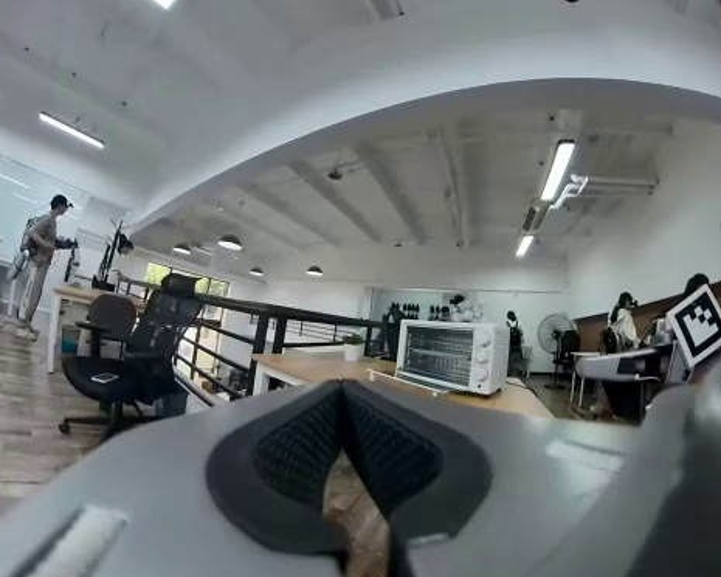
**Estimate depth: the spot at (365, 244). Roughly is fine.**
7.3 m.

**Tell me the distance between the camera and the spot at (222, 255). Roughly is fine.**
6.3 m.

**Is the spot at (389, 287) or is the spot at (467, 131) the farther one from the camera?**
The spot at (389, 287).

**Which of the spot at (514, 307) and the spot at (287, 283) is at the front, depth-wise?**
The spot at (514, 307).

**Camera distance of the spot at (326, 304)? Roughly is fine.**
6.9 m.

